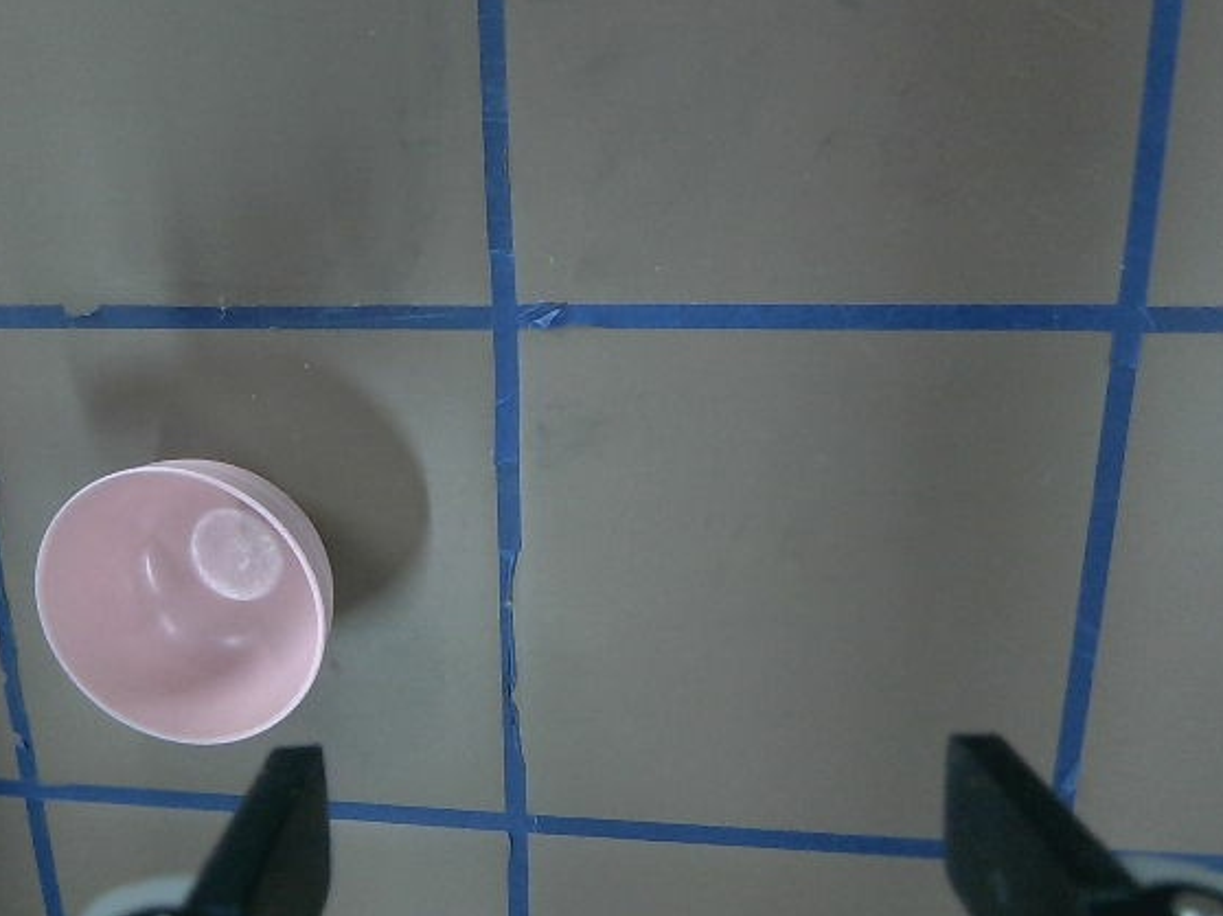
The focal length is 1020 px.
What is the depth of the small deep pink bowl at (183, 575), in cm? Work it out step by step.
Real size: about 12.0 cm
Edges: (38, 602), (332, 602)
Apparent size = 332 - 38 = 294 px
Depth = focal length * real size / apparent size = 1020 * 12.0 / 294 = 41.6 cm
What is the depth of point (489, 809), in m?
0.47
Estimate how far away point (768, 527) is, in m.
0.42
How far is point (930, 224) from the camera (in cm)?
37.7
